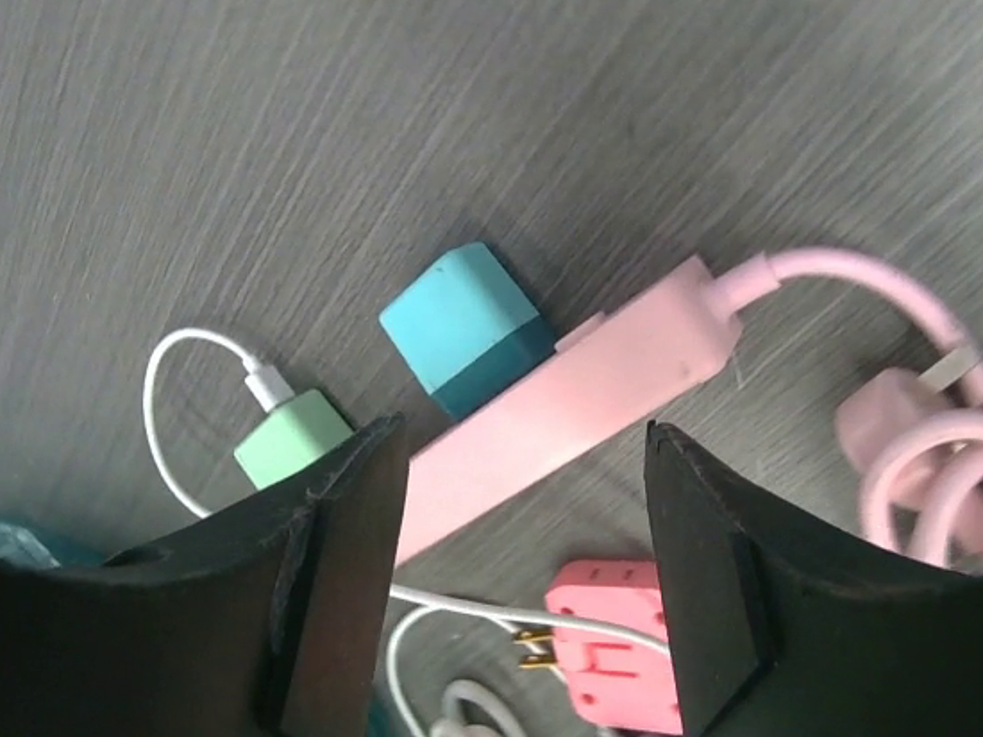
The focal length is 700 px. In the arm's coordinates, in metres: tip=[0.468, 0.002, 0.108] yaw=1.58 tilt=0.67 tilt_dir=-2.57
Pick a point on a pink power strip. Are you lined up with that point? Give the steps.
Pink power strip: at (569, 401)
Where the gripper would land if lowered straight down: (587, 376)
Offset right in the image ~ -0.005 m
Offset up in the image ~ -0.008 m
Image right, in the arm's axes = (cos(yaw), sin(yaw)) = (cos(1.58), sin(1.58)) = (-0.009, 1.000)
Image up, in the arm's axes = (-sin(yaw), cos(yaw)) = (-1.000, -0.009)
Move = offset right * image right + offset up * image up = -0.005 * (-0.009, 1.000) + (-0.008) * (-1.000, -0.009) = (0.008, -0.005) m
Goal = tip + move = (0.468, 0.002) + (0.008, -0.005) = (0.476, -0.003) m
Distance to move = sqrt(0.008**2 + (-0.005)**2) = 0.009 m
Lined up (within 0.02 m)? 0.009 < 0.02, so yes
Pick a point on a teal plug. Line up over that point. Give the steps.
Teal plug: at (467, 330)
Where the gripper would land if lowered straight down: (587, 376)
Offset right in the image ~ -0.045 m
Offset up in the image ~ 0.003 m
Image right, in the arm's axes = (cos(yaw), sin(yaw)) = (cos(1.58), sin(1.58)) = (-0.009, 1.000)
Image up, in the arm's axes = (-sin(yaw), cos(yaw)) = (-1.000, -0.009)
Move = offset right * image right + offset up * image up = -0.045 * (-0.009, 1.000) + 0.003 * (-1.000, -0.009) = (-0.003, -0.045) m
Goal = tip + move = (0.468, 0.002) + (-0.003, -0.045) = (0.465, -0.043) m
Distance to move = sqrt((-0.003)**2 + (-0.045)**2) = 0.045 m
Lined up already (within 0.02 m)? 0.045 >= 0.02, so no
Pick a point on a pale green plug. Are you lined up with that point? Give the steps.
Pale green plug: at (294, 437)
Where the gripper would land if lowered straight down: (587, 376)
Offset right in the image ~ -0.120 m
Offset up in the image ~ -0.048 m
Image right, in the arm's axes = (cos(yaw), sin(yaw)) = (cos(1.58), sin(1.58)) = (-0.009, 1.000)
Image up, in the arm's axes = (-sin(yaw), cos(yaw)) = (-1.000, -0.009)
Move = offset right * image right + offset up * image up = -0.120 * (-0.009, 1.000) + (-0.048) * (-1.000, -0.009) = (0.049, -0.120) m
Goal = tip + move = (0.468, 0.002) + (0.049, -0.120) = (0.517, -0.118) m
Distance to move = sqrt(0.049**2 + (-0.120)**2) = 0.130 m
Lined up (within 0.02 m)? 0.130 >= 0.02, so no
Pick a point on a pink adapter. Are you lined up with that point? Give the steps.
Pink adapter: at (619, 696)
Where the gripper would land if lowered straight down: (587, 376)
Offset right in the image ~ 0.005 m
Offset up in the image ~ -0.138 m
Image right, in the arm's axes = (cos(yaw), sin(yaw)) = (cos(1.58), sin(1.58)) = (-0.009, 1.000)
Image up, in the arm's axes = (-sin(yaw), cos(yaw)) = (-1.000, -0.009)
Move = offset right * image right + offset up * image up = 0.005 * (-0.009, 1.000) + (-0.138) * (-1.000, -0.009) = (0.138, 0.006) m
Goal = tip + move = (0.468, 0.002) + (0.138, 0.006) = (0.606, 0.008) m
Distance to move = sqrt(0.138**2 + 0.006**2) = 0.138 m
Lined up (within 0.02 m)? 0.138 >= 0.02, so no
